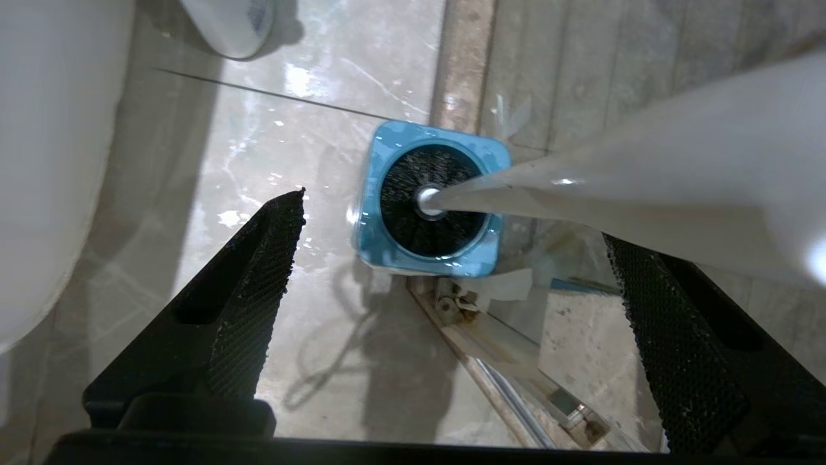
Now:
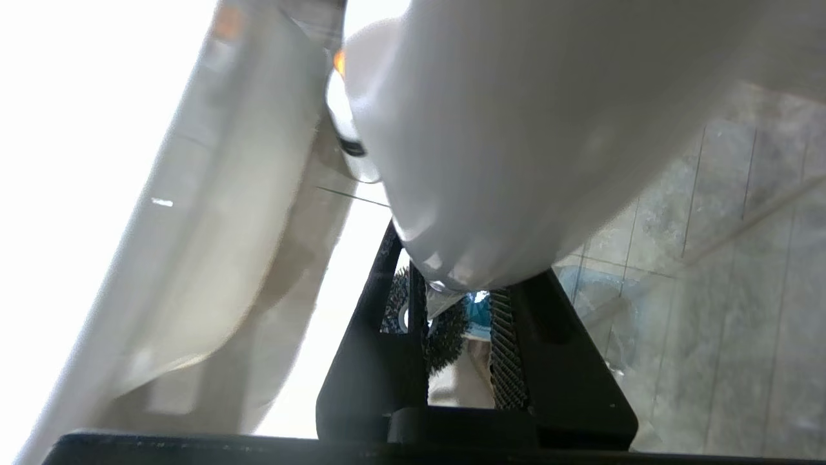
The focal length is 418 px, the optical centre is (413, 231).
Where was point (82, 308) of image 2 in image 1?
out of view
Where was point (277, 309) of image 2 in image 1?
[121, 259]
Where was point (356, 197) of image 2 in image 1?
[224, 83]
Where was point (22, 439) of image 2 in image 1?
out of view
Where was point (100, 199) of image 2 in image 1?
out of view
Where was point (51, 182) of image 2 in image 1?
out of view
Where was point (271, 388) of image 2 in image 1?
hidden
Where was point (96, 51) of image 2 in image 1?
out of view
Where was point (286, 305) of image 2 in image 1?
[135, 253]
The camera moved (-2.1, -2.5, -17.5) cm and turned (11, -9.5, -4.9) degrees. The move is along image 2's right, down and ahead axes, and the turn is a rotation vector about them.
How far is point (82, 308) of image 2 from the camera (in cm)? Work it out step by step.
Match in image 1: out of view, so can't triangulate
Depth by eye ≈ 22.0 cm
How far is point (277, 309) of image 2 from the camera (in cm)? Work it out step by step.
Match in image 1: (121, 259)
Lens distortion: small
Without the rotation = (121, 259) rotated by (-11, 9.5, 4.9) degrees = (204, 314)
Disparity in x = 204 - 277 = -73 px
Pixels from centre = 204 - 413 = -209 px
Depth = (focal length · move right - pixels from centre · move ahead) / disparity = (418 · (-2.1) - (-209) · (-17.5)) / (-73) = (-877.8 - 3657.5) / (-73) = -4535.3 / (-73) = 62.1 cm
